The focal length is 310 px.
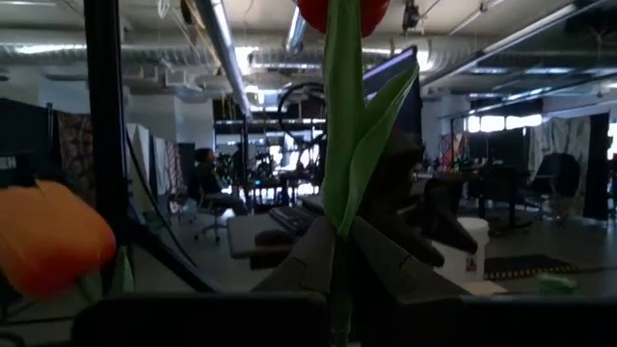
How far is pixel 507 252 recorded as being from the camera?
351.6 cm

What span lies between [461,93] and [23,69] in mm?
6393

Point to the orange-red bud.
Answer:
(376, 13)

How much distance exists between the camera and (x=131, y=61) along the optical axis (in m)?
4.419

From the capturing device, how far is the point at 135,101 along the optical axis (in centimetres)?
487.6

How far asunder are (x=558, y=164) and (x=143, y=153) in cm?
617.1

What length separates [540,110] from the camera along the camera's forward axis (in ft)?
16.760

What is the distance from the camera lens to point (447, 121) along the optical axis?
16.845 feet

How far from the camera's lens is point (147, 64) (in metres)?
4.501

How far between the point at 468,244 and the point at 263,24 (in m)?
4.427

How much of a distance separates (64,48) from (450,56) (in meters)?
5.118

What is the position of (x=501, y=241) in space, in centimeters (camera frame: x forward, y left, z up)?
(388.3, -237.9, -83.3)

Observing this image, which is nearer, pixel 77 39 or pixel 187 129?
pixel 77 39

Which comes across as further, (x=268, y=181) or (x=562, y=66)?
(x=562, y=66)

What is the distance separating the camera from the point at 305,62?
4.552 m

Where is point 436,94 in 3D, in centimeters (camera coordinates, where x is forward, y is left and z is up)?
(518.5, -207.5, 132.6)

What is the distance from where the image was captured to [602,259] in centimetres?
316.4

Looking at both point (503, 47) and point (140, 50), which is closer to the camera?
point (503, 47)
